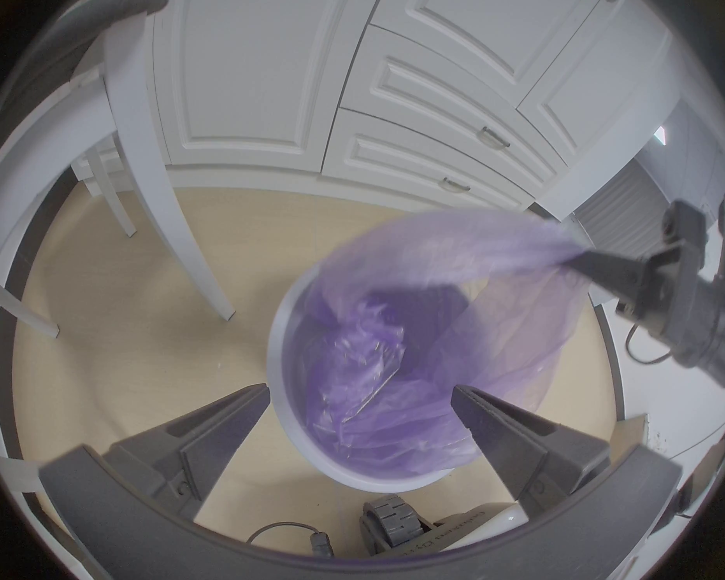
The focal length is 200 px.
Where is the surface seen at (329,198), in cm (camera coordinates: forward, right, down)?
(56.8, -9.9, -27.4)

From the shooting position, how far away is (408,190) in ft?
1.864

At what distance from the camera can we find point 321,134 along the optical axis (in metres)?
0.382

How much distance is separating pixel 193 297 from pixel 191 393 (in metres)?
0.182

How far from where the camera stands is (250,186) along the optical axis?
0.480 meters

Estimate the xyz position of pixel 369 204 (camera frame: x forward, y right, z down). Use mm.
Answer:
(614, 22, -273)

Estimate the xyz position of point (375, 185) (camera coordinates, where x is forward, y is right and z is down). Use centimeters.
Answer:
(53.9, 3.8, -30.0)

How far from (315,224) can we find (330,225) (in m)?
0.041

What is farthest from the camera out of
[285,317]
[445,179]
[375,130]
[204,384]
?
[445,179]

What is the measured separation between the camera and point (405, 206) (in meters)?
0.640

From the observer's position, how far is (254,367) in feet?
1.044

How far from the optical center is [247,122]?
1.043 feet

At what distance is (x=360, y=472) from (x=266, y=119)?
574 mm

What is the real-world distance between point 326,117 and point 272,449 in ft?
2.132

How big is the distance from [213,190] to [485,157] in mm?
775

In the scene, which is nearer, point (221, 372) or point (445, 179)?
point (221, 372)

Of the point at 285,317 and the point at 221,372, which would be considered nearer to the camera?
the point at 285,317

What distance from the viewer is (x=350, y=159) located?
455mm

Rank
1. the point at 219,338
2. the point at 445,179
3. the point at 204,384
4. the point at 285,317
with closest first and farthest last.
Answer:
the point at 285,317 < the point at 204,384 < the point at 219,338 < the point at 445,179

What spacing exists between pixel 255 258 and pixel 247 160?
0.822ft

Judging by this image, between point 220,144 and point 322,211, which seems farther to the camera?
point 322,211

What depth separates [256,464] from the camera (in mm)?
245

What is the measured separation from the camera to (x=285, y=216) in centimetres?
48.8
